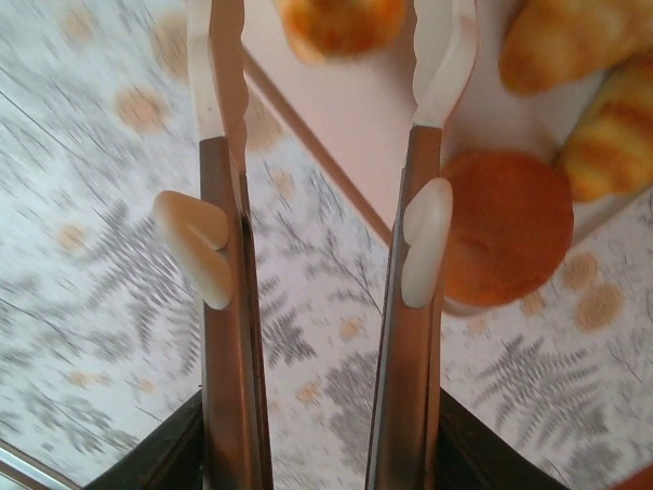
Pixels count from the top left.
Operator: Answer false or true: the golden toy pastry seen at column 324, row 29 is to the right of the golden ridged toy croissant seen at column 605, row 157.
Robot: false
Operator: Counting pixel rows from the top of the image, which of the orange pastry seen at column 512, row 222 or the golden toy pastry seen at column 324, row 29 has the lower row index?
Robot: the golden toy pastry
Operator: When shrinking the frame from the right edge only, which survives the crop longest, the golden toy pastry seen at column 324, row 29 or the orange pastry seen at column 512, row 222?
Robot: the golden toy pastry
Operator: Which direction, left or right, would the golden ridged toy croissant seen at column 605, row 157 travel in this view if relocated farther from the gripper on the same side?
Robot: right
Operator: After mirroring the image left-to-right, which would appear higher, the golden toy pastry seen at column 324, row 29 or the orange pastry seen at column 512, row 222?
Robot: the golden toy pastry
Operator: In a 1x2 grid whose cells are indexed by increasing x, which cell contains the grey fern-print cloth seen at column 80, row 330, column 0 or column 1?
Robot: column 0
